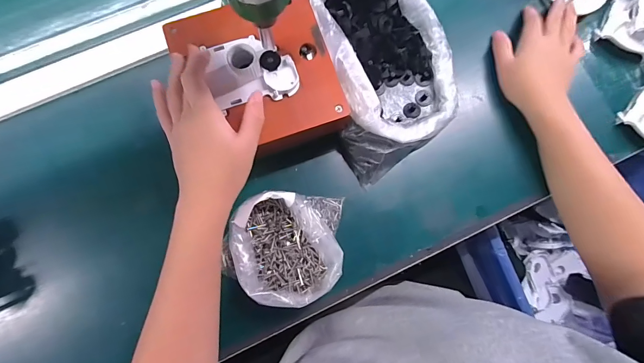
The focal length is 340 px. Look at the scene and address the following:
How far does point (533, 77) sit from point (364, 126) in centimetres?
20.9

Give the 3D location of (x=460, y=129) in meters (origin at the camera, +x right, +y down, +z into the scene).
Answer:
(0.169, -0.064, 0.420)

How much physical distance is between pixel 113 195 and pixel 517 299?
588 millimetres

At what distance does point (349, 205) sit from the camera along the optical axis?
0.391m

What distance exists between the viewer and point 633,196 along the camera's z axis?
346 millimetres

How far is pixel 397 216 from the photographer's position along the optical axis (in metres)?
0.391

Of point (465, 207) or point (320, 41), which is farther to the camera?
point (465, 207)

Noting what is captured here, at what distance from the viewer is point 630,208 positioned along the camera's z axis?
347 mm

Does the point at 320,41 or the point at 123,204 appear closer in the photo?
the point at 320,41

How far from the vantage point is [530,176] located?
0.403 metres

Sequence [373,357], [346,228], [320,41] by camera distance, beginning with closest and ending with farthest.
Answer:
1. [373,357]
2. [320,41]
3. [346,228]

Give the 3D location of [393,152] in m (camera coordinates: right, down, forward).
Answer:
(0.080, -0.032, 0.383)

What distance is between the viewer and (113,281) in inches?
15.48

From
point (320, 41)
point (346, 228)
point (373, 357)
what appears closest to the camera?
point (373, 357)

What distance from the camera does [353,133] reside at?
14.50 inches

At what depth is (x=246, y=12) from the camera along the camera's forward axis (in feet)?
0.782

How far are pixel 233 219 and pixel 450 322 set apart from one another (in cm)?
20.9

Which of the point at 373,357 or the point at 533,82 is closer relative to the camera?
the point at 373,357

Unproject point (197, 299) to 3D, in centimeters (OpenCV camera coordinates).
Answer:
(-11.0, 10.5, 30.5)

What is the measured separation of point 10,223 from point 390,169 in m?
0.420

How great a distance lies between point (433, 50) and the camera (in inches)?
15.95

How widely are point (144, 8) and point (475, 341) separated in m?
0.497

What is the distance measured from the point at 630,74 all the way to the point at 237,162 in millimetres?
494
